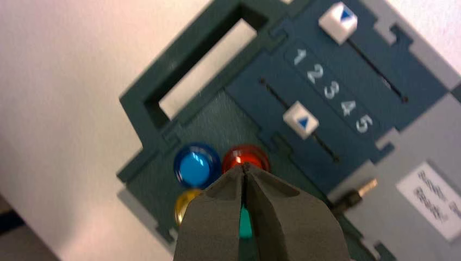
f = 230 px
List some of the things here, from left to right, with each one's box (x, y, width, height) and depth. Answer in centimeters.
- puzzle-piece task board: [118, 0, 338, 244]; 14.8 cm
- blue button: [180, 152, 30, 35]; 15.0 cm
- black probe plug: [331, 179, 46, 37]; 14.5 cm

